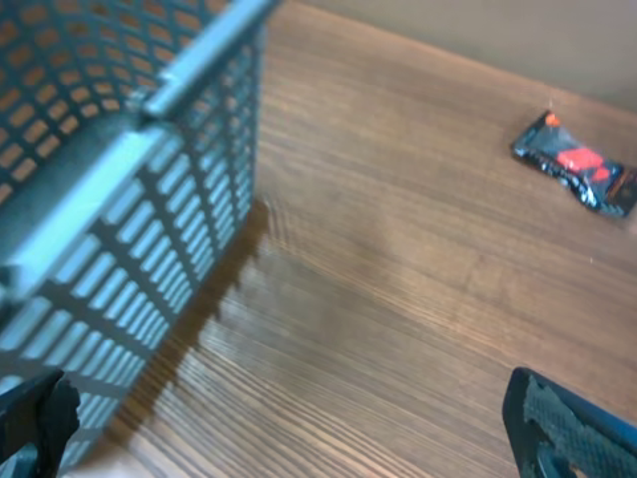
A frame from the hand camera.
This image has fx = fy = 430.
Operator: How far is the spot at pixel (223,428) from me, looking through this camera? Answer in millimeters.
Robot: 380mm
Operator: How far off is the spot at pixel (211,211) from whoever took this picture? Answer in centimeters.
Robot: 32.9cm
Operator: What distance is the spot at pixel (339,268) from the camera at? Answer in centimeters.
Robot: 45.7cm
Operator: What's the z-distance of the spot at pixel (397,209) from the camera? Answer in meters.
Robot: 0.493m
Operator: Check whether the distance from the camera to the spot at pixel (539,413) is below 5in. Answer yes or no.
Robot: yes
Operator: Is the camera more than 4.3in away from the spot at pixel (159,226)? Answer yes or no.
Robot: yes
